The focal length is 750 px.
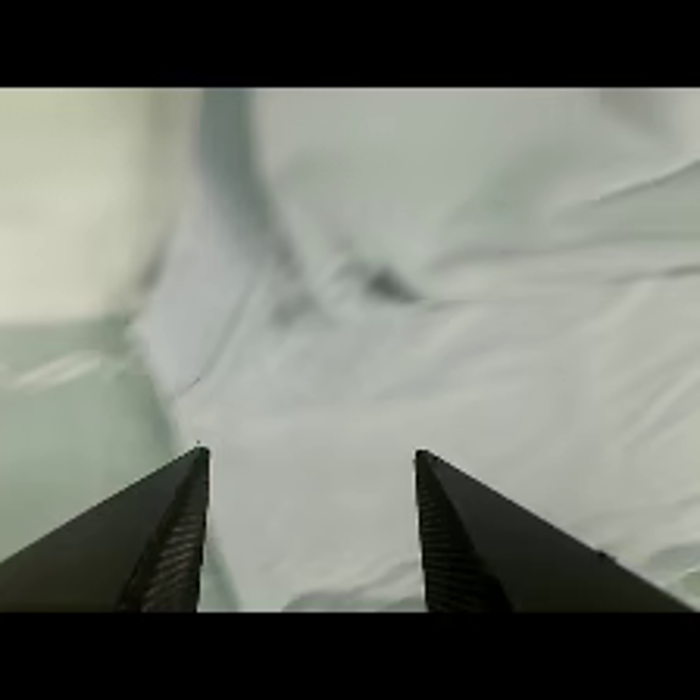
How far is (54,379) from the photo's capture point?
0.21 metres

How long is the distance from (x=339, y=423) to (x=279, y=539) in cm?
6.1

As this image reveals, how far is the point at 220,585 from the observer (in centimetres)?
30.0

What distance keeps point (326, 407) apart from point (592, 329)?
102mm

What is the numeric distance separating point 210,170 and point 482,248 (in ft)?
0.29

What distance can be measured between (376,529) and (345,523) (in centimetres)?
1.7

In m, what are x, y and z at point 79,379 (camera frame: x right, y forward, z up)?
(-0.071, 0.215, -0.005)

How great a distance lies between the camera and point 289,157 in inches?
7.51

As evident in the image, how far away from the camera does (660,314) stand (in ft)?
0.92

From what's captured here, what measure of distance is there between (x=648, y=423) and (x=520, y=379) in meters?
0.08

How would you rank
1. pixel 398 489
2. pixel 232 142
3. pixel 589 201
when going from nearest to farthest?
pixel 232 142
pixel 589 201
pixel 398 489

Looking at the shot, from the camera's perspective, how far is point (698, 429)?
339 millimetres

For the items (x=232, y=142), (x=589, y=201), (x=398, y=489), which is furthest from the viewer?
(x=398, y=489)

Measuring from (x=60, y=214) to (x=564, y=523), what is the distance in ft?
0.89

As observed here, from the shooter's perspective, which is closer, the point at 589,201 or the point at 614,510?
the point at 589,201

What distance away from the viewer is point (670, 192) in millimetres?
241

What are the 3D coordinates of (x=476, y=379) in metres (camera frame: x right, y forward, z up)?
(0.054, 0.270, -0.006)

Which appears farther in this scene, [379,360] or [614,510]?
[614,510]

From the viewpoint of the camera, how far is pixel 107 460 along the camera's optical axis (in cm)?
23.9

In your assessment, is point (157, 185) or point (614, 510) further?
point (614, 510)

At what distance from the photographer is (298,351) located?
0.772 feet

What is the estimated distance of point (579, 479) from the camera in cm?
33.5

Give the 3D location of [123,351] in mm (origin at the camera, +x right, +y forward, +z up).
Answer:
(-58, 214, 3)
